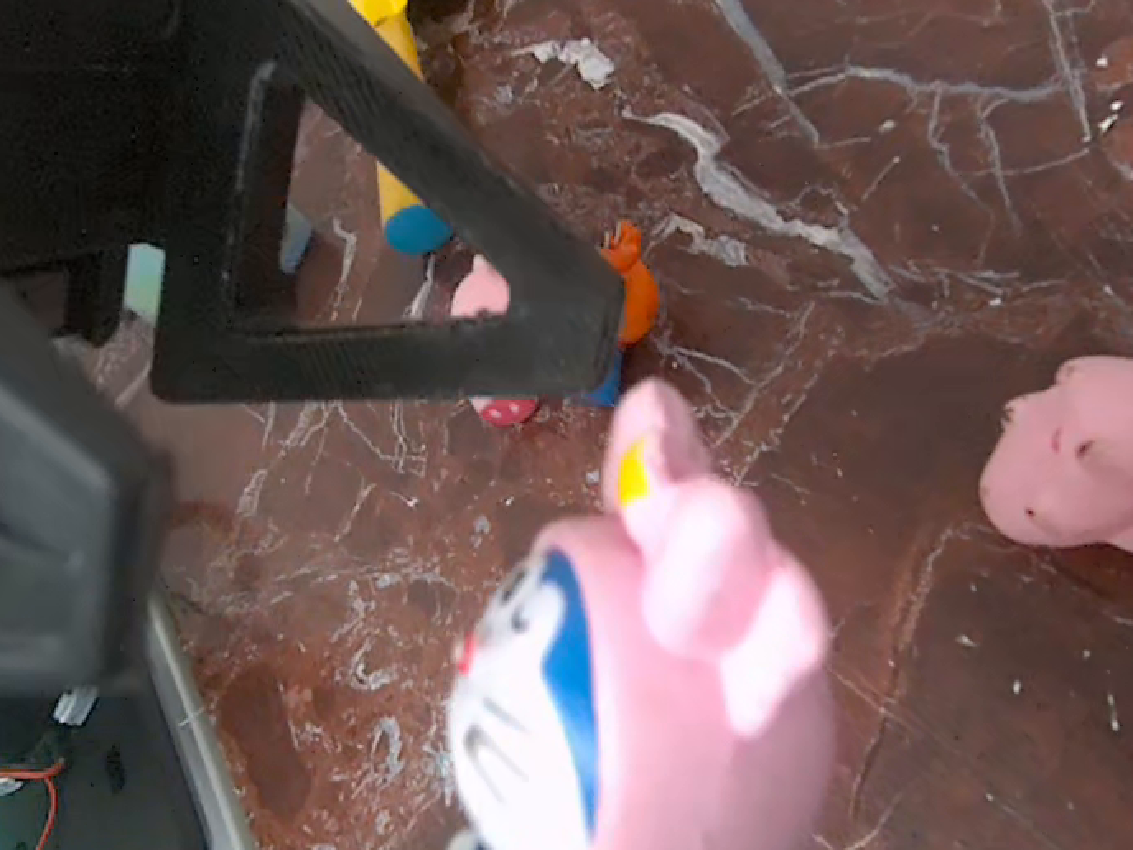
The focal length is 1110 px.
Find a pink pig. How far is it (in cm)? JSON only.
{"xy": [1094, 457], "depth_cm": 22.0}
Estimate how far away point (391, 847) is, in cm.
29.6
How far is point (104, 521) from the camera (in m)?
0.07
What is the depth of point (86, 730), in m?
0.36
